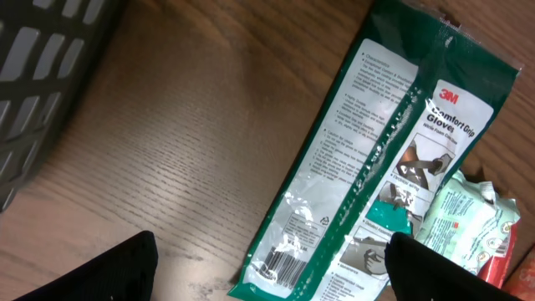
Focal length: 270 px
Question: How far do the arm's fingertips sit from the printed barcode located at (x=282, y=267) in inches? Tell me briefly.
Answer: 6.8 inches in a straight line.

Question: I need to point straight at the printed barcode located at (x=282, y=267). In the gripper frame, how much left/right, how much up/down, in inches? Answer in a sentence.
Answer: Move the gripper 0.5 inches right and 5.3 inches down.

